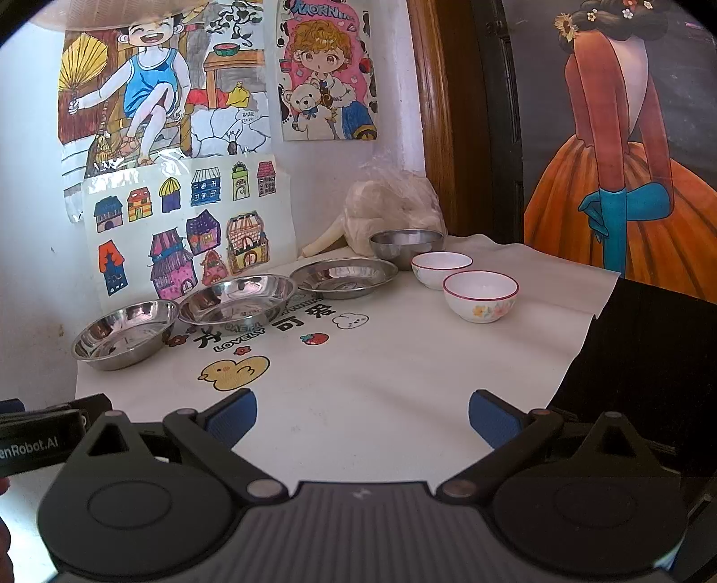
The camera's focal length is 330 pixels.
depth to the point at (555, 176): 70.2cm
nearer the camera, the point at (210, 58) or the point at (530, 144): the point at (210, 58)
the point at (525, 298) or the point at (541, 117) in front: the point at (525, 298)
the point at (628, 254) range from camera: 62.1cm
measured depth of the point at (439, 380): 27.1cm
